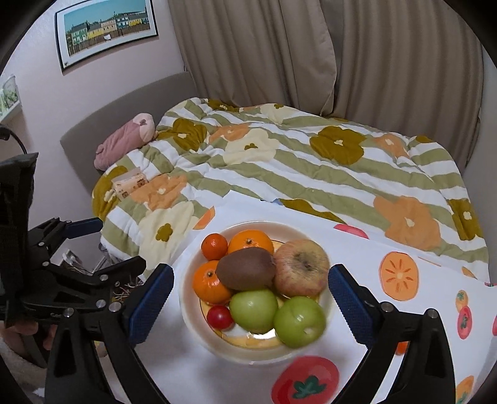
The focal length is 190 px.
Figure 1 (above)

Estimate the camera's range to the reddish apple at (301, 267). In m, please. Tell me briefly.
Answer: It's roughly 0.190 metres from the lens.
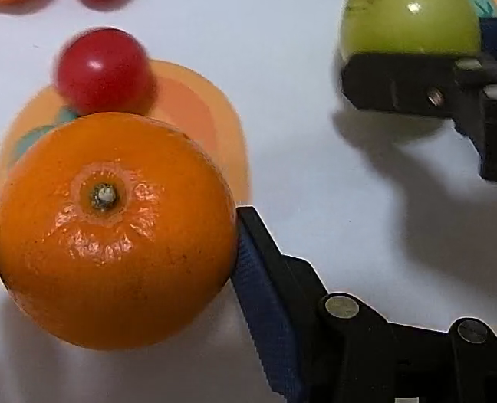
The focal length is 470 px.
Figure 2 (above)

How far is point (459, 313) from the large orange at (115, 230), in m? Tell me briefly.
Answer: Straight line: 0.137 metres.
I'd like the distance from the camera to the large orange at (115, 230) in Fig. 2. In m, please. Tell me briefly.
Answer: I'd say 0.088 metres.
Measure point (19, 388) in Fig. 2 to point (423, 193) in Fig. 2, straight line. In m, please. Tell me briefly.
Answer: approx 0.155 metres
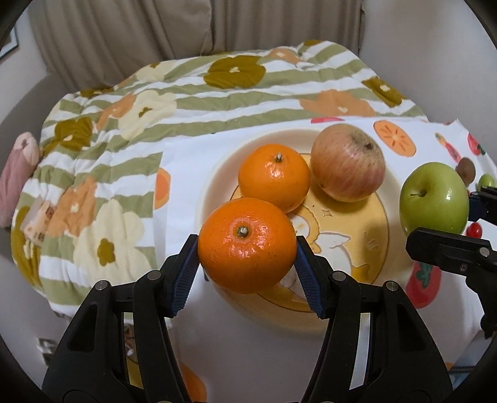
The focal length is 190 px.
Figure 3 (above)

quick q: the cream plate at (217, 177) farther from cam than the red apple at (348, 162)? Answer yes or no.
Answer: Yes
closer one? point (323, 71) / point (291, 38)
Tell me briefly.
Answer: Point (323, 71) is closer.
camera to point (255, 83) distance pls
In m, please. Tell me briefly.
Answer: The depth is 0.653 metres.
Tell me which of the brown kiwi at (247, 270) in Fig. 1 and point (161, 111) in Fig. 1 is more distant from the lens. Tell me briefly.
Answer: Point (161, 111) in Fig. 1 lies farther out.
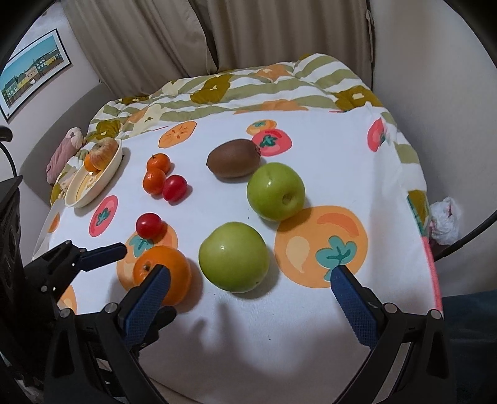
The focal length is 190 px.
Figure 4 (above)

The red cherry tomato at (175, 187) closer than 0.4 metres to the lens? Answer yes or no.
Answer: Yes
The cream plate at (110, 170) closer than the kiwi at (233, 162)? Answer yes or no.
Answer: No
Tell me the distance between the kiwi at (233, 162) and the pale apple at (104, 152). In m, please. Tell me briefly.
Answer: Best guess: 0.292 metres.
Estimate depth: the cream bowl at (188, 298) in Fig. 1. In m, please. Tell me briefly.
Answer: Roughly 0.221 metres.
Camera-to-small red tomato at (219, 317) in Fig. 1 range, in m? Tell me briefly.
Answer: The depth is 0.195 metres.
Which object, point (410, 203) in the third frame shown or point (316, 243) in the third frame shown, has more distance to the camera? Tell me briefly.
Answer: Looks like point (316, 243) in the third frame shown.
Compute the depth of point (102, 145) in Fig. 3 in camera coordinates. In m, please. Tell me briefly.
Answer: It's 0.543 metres away.
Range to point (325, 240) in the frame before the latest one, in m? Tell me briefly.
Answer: 0.155 metres, roughly.
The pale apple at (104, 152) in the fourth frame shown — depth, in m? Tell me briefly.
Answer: Roughly 0.289 metres.
